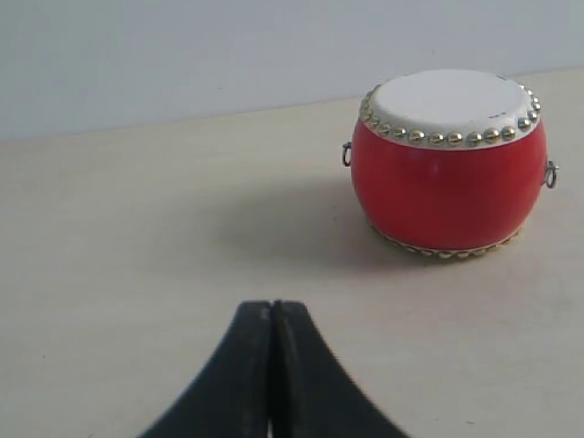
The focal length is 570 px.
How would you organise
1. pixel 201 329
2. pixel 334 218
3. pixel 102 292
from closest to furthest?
pixel 201 329
pixel 102 292
pixel 334 218

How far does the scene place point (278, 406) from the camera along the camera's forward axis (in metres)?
0.096

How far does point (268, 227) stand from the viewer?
47.6cm

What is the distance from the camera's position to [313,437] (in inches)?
2.81

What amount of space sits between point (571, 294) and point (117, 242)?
0.343 meters

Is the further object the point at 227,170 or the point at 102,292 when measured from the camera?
the point at 227,170

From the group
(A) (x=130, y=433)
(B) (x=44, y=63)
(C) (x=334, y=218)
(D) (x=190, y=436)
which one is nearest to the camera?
(D) (x=190, y=436)

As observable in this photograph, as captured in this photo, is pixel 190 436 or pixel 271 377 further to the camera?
pixel 271 377

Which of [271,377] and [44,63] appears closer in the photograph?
[271,377]

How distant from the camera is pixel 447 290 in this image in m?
0.398

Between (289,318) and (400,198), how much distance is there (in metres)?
0.300

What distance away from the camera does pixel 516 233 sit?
44.1 cm

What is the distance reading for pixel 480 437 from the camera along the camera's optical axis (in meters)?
0.308

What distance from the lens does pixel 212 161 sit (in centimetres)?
58.3

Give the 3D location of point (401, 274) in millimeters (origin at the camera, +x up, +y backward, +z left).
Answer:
(-39, -415, -78)

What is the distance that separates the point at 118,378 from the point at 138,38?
1.307 feet

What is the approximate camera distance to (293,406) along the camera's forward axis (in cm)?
8.0

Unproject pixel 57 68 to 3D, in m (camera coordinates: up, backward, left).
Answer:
(0.168, -0.627, 0.263)

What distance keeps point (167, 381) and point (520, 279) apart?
0.800ft

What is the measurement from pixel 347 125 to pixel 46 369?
1.276ft

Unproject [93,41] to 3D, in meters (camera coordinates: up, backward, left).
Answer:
(0.195, -0.613, 0.218)

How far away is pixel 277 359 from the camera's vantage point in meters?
0.095

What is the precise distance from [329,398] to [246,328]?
2.5cm
